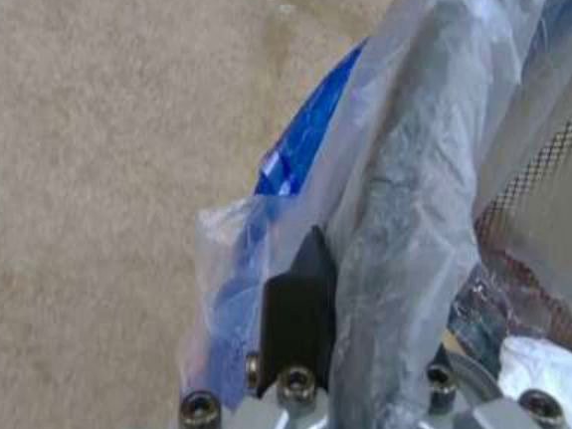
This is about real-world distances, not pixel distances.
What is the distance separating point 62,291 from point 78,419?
0.09 m

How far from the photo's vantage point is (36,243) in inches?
18.02

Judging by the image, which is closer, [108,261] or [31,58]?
[108,261]

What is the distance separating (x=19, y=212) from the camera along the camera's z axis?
465 mm

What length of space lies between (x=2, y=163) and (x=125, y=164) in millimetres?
115

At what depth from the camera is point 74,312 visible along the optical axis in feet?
1.46

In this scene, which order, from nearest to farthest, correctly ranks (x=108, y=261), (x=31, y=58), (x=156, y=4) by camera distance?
(x=108, y=261)
(x=31, y=58)
(x=156, y=4)

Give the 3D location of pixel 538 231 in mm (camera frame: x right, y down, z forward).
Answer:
(110, 6, 210)

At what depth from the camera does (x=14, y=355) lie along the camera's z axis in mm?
415

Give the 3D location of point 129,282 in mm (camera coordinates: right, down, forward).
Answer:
(-150, 49, 469)

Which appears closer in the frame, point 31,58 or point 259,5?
point 31,58

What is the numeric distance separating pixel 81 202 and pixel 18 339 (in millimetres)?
116

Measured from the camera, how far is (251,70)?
0.62 meters

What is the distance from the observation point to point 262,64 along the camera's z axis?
62.8cm

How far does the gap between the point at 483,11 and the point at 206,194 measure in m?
0.43

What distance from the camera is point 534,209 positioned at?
208mm

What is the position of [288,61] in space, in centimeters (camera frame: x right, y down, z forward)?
(0.5, -14.7, 64.3)

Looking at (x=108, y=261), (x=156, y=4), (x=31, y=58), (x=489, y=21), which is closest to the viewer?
(x=489, y=21)

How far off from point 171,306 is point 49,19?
0.29m

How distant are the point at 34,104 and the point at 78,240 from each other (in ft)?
0.42

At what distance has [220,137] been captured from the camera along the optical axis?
566 mm

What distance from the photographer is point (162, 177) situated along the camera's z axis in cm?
52.4

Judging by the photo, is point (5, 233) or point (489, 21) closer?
point (489, 21)
